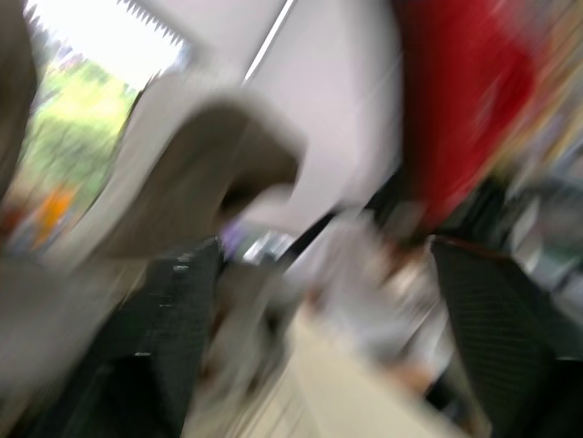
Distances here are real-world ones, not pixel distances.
line length pixel (x=216, y=271) to pixel (x=344, y=271) ... 93.4 centimetres
line length pixel (x=473, y=250) to pixel (x=465, y=351) ... 2.4 centimetres
line length pixel (x=361, y=311) to pixel (x=465, y=348) ... 94.7 centimetres
pixel (x=344, y=271) depth from viewpoint ... 101.3 centimetres
pixel (x=216, y=271) depth estimate ... 10.3 centimetres
range offset pixel (x=361, y=311) behind pixel (x=465, y=348) ... 90.9 centimetres
viewer distance to pixel (x=473, y=250) ... 8.5 centimetres
far object pixel (x=465, y=351) vs pixel (x=154, y=331) ... Pixel (x=465, y=351)
